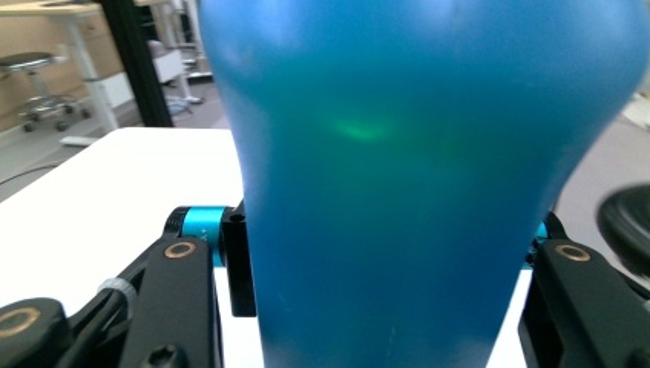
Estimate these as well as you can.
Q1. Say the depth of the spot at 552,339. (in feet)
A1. roughly 0.2 ft

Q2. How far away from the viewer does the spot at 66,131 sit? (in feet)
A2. roughly 7.0 ft

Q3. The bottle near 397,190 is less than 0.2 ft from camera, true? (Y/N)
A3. Y

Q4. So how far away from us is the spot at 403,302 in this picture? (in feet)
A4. roughly 0.2 ft

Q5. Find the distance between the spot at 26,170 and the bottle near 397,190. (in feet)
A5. roughly 7.5 ft

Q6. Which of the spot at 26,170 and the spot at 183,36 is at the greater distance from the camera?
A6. the spot at 183,36

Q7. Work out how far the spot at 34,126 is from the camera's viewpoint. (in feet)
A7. roughly 7.2 ft

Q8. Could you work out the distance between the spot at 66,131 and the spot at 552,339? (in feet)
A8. roughly 8.9 ft

